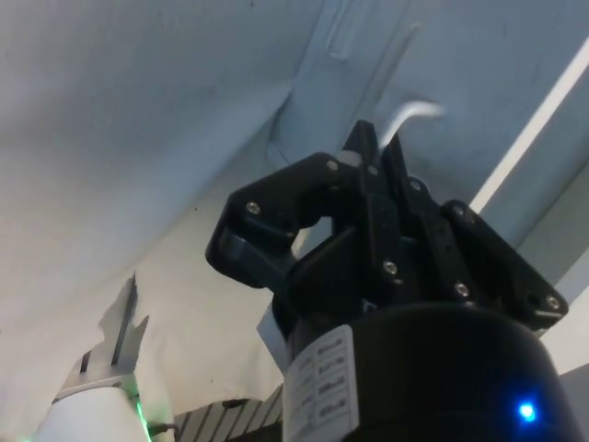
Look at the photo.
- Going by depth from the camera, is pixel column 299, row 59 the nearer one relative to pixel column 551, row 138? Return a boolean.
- False
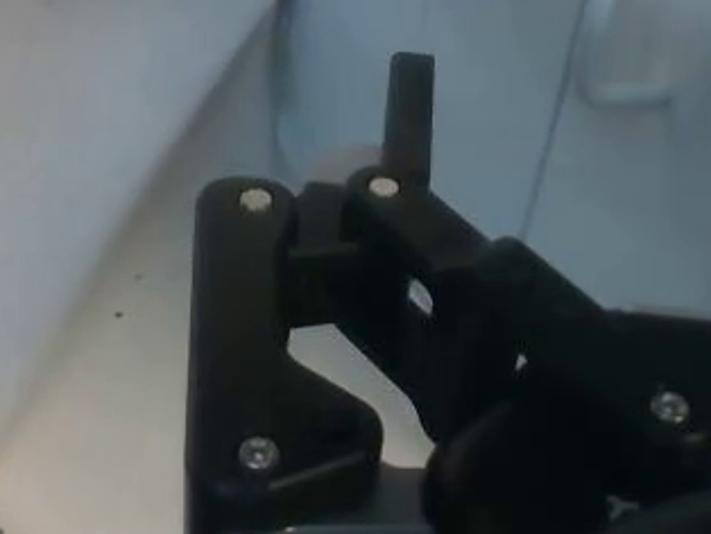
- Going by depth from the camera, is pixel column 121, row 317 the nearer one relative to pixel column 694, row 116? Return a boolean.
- False
